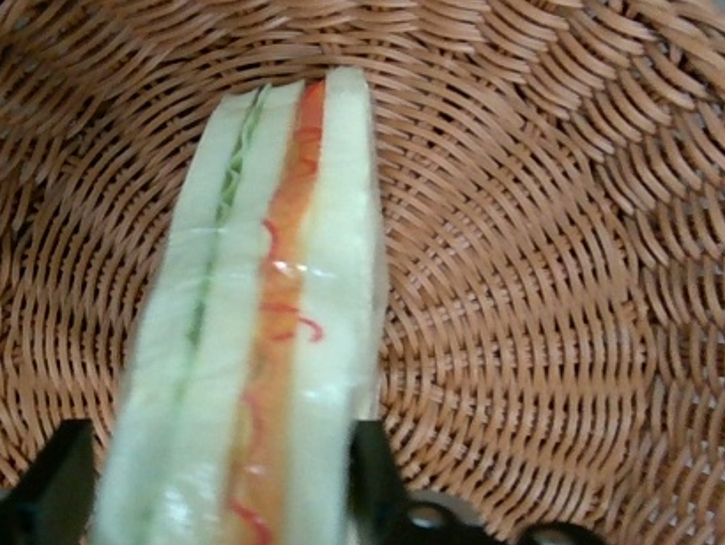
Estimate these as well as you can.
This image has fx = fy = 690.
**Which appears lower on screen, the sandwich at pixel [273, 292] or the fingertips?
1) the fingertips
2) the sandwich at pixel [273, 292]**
1

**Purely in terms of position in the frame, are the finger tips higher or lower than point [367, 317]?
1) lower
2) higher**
1

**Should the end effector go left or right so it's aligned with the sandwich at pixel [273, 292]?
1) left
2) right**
2

